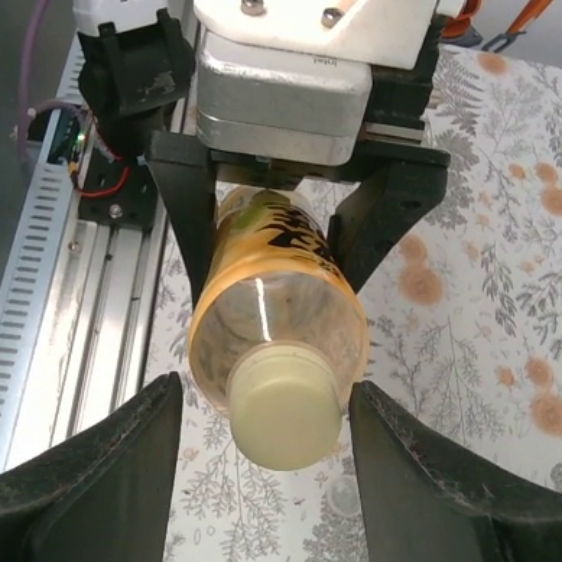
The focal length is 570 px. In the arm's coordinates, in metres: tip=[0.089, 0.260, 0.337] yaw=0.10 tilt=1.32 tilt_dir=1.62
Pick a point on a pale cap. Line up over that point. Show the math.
Pale cap: at (281, 408)
Where the gripper would land: (264, 391)
Error right in the picture ≈ 0.004 m
Error up in the picture ≈ -0.004 m
Picture right, in the arm's axes = (cos(yaw), sin(yaw)) = (cos(0.10), sin(0.10)) = (0.995, 0.100)
Picture up, in the arm's axes = (-sin(yaw), cos(yaw)) = (-0.100, 0.995)
Move = error right × picture right + error up × picture up = 0.004 × (0.995, 0.100) + (-0.004) × (-0.100, 0.995) = (0.004, -0.004) m
New position = tip + move = (0.089, 0.260) + (0.004, -0.004) = (0.093, 0.256) m
Length of the move = √(0.004² + (-0.004)²) = 0.006 m
Lined up to begin with (within 0.02 m)? 0.006 < 0.02, so yes
